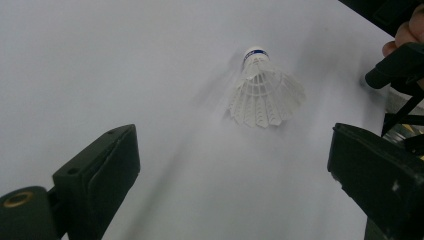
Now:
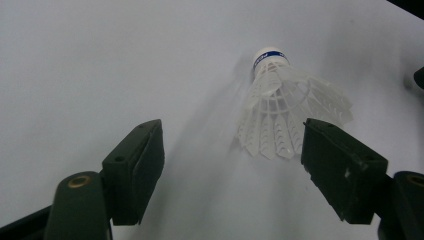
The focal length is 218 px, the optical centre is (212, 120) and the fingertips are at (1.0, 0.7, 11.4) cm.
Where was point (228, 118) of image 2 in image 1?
[223, 96]
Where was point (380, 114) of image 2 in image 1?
[336, 103]
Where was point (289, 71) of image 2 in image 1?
[267, 64]
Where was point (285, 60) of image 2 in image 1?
[266, 57]
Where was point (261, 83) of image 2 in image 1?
[247, 72]
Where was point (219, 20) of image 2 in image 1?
[220, 21]
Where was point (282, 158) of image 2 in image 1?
[260, 127]
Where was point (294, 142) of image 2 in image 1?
[269, 116]
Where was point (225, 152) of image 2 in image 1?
[219, 119]
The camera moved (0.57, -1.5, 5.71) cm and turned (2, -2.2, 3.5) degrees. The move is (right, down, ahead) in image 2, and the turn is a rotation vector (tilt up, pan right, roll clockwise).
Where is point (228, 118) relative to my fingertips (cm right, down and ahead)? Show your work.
Match in image 1: (223, 96)
Lens distortion: small
With the camera's turn undone = (223, 96) rotated by (-2, 2.2, -3.5) degrees = (230, 103)
Disparity in y = 103 - 118 = -15 px
Pixels from centre = 103 - 120 = -17 px
Depth = (focal length * move down - pixels from centre * move ahead) / disparity = (218 * (-1.5) - (-17) * 5.71) / (-15) = (-327 - (-97.07)) / (-15) = -229.93 / (-15) = 15.3 cm
Right of the camera = (x - centre x) * depth / focal length = (228 - 212) * 15.3 / 218 = 1.1 cm
Down from the camera = (y - centre y) * depth / focal length = (118 - 120) * 15.3 / 218 = -0.1 cm
Offset = (right, down, depth) - fingertips = (1.1, -0.1, 15.3) - (1.0, 0.7, 11.4) = (0.1, -0.8, 3.9) cm
Between the fingers? no
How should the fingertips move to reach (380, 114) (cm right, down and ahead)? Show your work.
Match in image 1: (336, 103)
Lens distortion: small
With the camera's turn undone = (336, 103) rotated by (-2, 2.2, -3.5) degrees = (346, 102)
Disparity in x = 346 - 380 = -34 px
Pixels from centre = 346 - 212 = 134 px
Depth = (focal length * move right - pixels from centre * move ahead) / disparity = (218 * 0.57 - 134 * 5.71) / (-34) = (124.26 - 765.14) / (-34) = -640.88 / (-34) = 18.8 cm
Right of the camera: about 14.7 cm
Down from the camera: about -0.5 cm
Offset = (right, down, depth) - fingertips = (14.7, -0.5, 18.8) - (1.0, 0.7, 11.4) = (13.7, -1.2, 7.4) cm
Between the fingers? no
